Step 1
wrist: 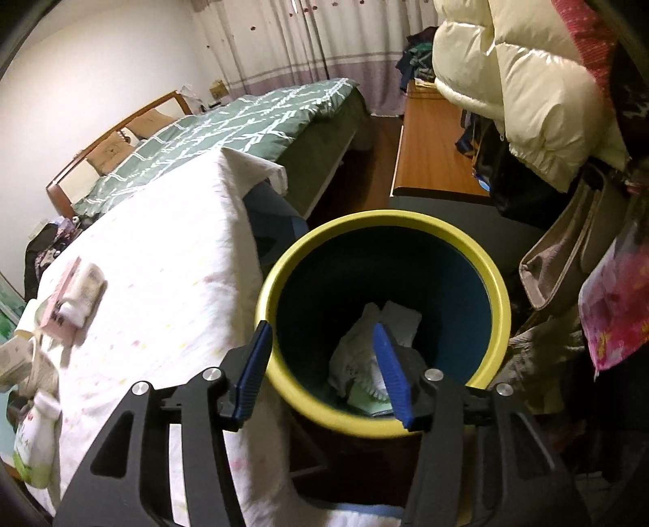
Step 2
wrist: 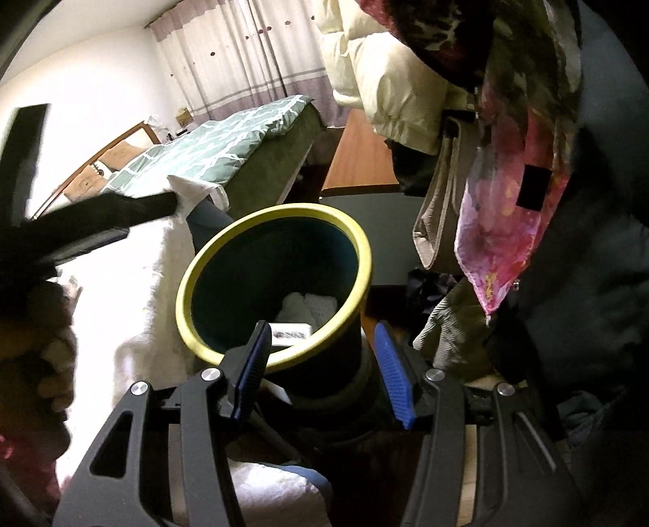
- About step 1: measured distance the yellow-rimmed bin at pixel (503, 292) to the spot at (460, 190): 37.9 centimetres
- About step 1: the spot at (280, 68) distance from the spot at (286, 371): 322.8 centimetres
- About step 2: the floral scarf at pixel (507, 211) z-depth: 13.9 centimetres
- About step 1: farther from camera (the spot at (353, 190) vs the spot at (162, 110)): the spot at (162, 110)
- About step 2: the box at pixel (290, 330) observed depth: 29.2 centimetres
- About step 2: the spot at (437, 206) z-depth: 24.1 centimetres
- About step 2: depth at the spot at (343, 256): 32.6 centimetres
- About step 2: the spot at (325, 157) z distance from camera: 224.3 centimetres
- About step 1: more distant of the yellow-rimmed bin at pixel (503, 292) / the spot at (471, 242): the spot at (471, 242)
